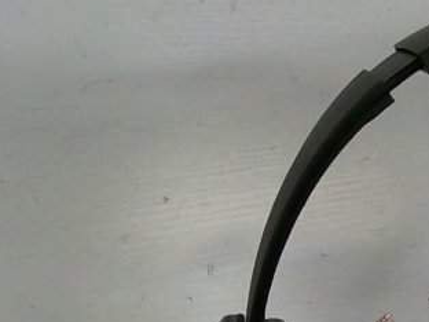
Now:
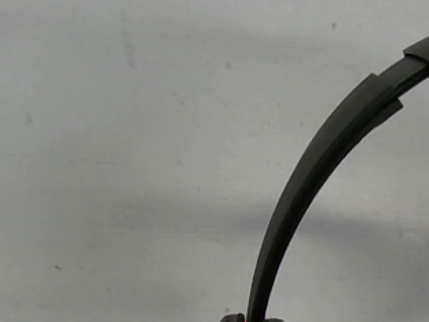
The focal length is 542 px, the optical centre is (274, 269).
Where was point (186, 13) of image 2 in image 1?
out of view
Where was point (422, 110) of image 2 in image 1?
out of view
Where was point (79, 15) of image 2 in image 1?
out of view
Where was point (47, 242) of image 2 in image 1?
out of view
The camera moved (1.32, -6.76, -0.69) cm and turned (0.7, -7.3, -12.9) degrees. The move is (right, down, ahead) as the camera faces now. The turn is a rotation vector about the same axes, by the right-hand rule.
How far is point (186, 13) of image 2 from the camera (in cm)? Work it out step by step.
Match in image 1: out of view, so can't triangulate
Depth by eye ≈ 30.3 cm
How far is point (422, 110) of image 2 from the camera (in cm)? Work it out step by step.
Match in image 1: out of view, so can't triangulate
Depth by eye ≈ 32.0 cm
